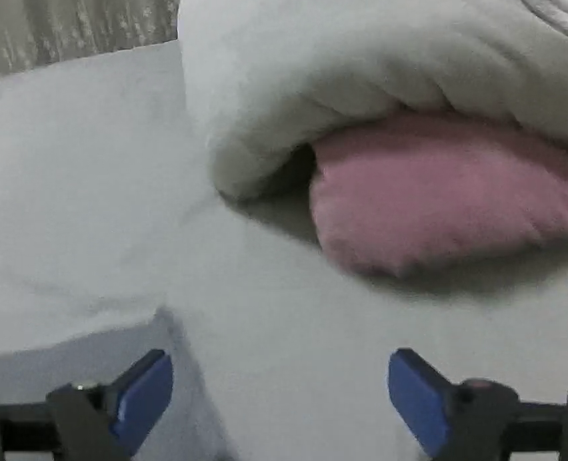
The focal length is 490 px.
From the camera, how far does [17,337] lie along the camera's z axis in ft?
0.87

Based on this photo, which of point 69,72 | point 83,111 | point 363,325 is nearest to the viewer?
point 363,325

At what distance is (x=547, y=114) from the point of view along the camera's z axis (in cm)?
23.8

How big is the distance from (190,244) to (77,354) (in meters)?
0.12

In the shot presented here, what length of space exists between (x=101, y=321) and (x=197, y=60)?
0.697ft

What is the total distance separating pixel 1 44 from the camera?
1.87m

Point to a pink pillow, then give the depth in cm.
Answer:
[457,198], 24.4 cm

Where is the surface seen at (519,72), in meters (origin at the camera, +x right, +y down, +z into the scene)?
(0.120, -0.081, 0.225)

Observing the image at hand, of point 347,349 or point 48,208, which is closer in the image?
point 347,349

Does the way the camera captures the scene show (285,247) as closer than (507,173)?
No

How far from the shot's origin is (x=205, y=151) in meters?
0.36

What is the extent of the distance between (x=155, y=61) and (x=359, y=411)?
2.846 feet

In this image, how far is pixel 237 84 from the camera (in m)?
0.30

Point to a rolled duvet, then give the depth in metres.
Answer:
(403, 50), 0.234 metres

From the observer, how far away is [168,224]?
365 millimetres

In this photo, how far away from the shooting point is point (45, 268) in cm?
32.7

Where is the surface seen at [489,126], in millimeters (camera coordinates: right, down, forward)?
(113, -58, 254)

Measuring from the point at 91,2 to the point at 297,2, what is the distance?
197.3cm

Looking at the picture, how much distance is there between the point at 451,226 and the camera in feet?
0.80
